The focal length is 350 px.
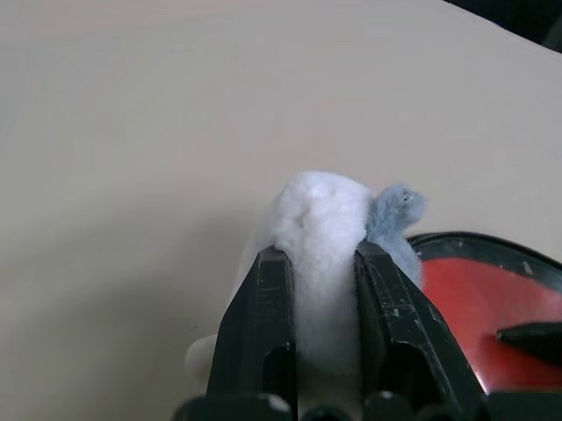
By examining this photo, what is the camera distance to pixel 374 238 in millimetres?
90

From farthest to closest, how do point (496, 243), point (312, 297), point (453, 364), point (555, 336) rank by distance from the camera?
point (496, 243) → point (555, 336) → point (312, 297) → point (453, 364)

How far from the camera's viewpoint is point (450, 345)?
60mm

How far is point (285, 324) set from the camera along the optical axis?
62 millimetres

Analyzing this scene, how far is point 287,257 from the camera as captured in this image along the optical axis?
0.085 m

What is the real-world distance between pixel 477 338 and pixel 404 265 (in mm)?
121

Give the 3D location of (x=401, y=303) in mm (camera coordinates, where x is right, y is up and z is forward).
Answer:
(23, -18, 65)

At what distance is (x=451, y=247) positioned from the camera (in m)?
0.208

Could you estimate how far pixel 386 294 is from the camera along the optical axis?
0.067m

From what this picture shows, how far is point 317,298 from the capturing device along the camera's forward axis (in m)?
0.078

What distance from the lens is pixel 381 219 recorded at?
9.2 cm

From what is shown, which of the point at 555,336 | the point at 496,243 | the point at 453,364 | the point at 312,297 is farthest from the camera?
the point at 496,243

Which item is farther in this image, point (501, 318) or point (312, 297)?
point (501, 318)

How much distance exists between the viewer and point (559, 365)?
0.170 meters

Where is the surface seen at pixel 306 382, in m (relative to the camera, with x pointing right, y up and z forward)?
(0.006, -0.037, 0.074)

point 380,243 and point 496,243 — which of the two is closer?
point 380,243

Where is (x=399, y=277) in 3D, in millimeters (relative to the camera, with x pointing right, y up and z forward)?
(24, -14, 71)

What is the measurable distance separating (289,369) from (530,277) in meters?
0.207

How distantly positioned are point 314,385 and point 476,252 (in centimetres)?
17.6

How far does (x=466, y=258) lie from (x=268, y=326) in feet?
0.602

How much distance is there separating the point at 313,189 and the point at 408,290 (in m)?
0.042

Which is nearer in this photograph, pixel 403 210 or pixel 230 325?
pixel 230 325

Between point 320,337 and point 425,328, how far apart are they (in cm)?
2.3
